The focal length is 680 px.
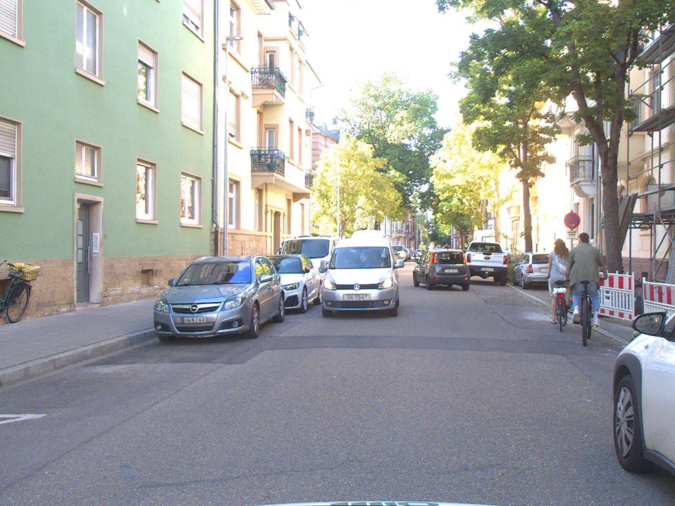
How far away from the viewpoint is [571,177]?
32.4 metres

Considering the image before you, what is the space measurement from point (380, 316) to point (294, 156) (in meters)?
18.6

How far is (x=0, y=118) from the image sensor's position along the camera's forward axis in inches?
483

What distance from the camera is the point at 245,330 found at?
37.8 ft

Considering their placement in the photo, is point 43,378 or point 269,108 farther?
point 269,108

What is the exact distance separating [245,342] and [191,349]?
3.25 feet

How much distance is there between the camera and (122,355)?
10.7 metres

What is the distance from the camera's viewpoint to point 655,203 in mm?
20163

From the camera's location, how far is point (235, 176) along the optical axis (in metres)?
26.6

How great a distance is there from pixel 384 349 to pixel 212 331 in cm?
299

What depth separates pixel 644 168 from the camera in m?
23.6

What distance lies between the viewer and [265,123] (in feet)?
102

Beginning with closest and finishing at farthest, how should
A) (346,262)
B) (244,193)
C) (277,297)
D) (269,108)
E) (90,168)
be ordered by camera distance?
(277,297) → (90,168) → (346,262) → (244,193) → (269,108)

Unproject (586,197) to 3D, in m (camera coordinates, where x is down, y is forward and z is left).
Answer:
(-2.51, 32.34, -11.90)

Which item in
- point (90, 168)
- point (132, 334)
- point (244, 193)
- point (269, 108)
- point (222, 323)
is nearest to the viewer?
point (222, 323)

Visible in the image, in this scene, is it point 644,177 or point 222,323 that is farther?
point 644,177

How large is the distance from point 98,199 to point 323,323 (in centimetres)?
596

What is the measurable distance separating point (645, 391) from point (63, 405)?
5546 mm

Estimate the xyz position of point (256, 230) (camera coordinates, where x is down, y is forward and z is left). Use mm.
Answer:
(-922, 29775, 3526)

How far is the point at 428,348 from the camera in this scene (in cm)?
1055

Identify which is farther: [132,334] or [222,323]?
[132,334]

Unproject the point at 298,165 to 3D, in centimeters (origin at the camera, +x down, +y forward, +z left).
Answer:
(-412, 3380, 191)

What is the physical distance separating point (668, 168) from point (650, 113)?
2.71 m
